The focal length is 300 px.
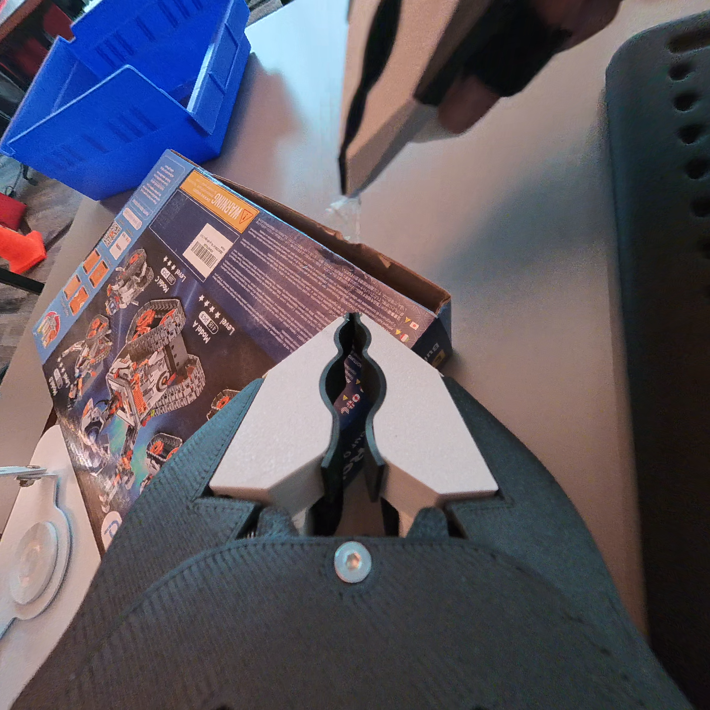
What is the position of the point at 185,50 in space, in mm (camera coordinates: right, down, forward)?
(-235, -423, 414)

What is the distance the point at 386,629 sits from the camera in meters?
0.042

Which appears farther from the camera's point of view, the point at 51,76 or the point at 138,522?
the point at 51,76

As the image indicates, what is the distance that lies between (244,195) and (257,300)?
3.72 inches

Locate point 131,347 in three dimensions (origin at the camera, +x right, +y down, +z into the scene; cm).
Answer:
(-15.9, -0.5, 21.1)

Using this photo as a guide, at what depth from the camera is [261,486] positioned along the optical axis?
0.064 metres

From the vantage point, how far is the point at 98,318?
240 millimetres

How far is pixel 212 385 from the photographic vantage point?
171 millimetres

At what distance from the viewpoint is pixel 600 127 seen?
0.609 feet

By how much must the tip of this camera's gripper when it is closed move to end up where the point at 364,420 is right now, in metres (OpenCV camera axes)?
(0.004, 0.046, -0.011)

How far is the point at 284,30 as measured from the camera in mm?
382

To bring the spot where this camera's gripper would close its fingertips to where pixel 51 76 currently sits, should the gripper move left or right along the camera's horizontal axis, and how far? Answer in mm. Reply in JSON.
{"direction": "left", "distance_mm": 429}

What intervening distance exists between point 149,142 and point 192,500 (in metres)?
0.436

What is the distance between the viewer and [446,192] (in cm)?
21.6

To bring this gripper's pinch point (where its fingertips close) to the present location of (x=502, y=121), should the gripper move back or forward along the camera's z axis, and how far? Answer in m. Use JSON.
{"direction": "forward", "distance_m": 0.063}

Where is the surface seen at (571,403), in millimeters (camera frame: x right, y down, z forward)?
(110, 24, 151)

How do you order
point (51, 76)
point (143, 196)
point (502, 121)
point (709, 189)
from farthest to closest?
point (51, 76), point (143, 196), point (502, 121), point (709, 189)

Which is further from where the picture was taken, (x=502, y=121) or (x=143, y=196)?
(x=143, y=196)

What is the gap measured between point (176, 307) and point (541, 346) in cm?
23.0

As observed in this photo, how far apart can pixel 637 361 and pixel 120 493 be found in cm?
28.3

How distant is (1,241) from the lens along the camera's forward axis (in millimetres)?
2207

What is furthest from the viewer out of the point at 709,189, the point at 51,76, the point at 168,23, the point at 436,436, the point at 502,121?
the point at 51,76

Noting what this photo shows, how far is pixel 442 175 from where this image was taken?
8.75 inches

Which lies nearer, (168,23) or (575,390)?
(575,390)

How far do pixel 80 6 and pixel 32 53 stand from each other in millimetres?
591

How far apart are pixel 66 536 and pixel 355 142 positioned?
37.4 cm

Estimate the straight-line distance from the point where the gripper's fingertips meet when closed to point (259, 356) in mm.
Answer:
57
